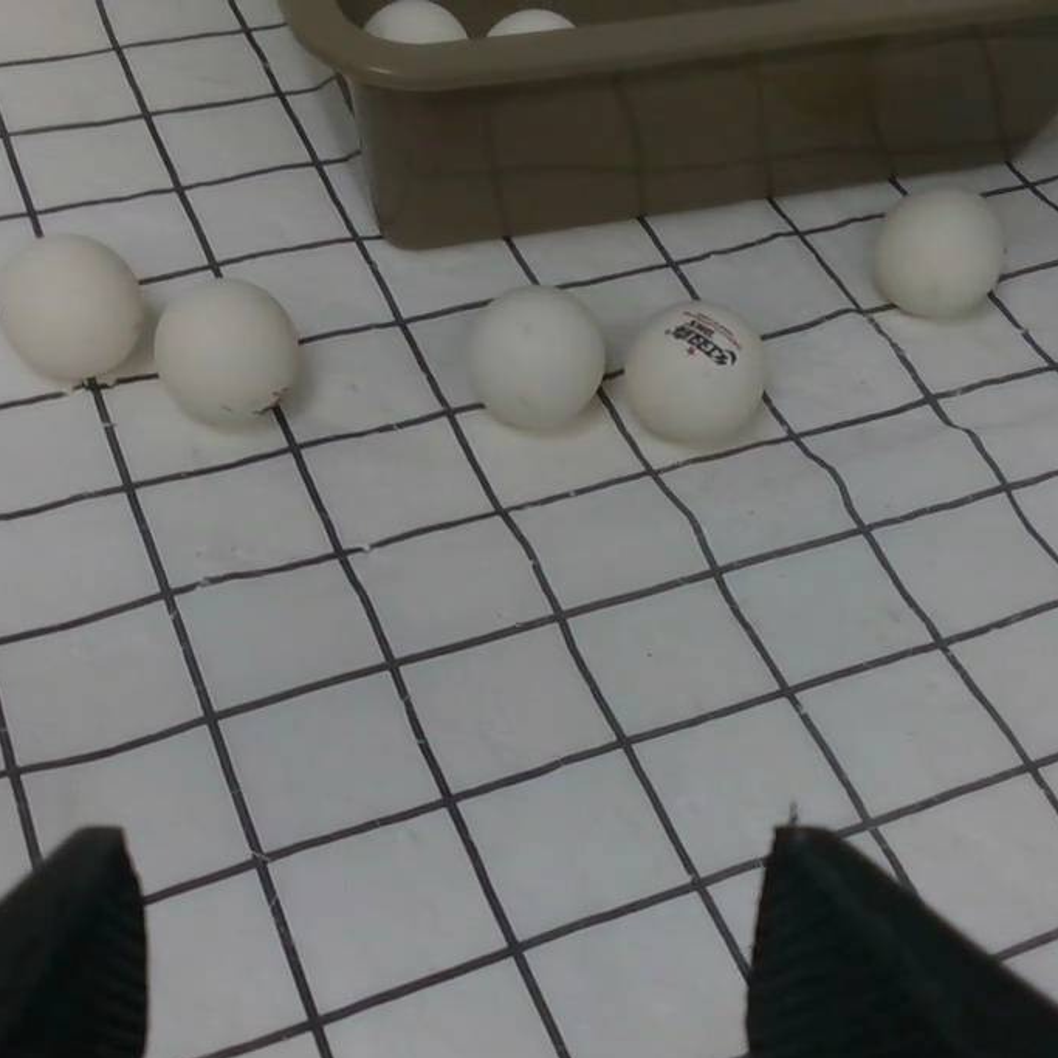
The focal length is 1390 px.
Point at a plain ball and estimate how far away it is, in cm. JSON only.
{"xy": [936, 253], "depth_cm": 44.4}
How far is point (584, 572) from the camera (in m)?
0.39
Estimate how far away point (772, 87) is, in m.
0.43
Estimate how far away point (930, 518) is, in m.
0.41
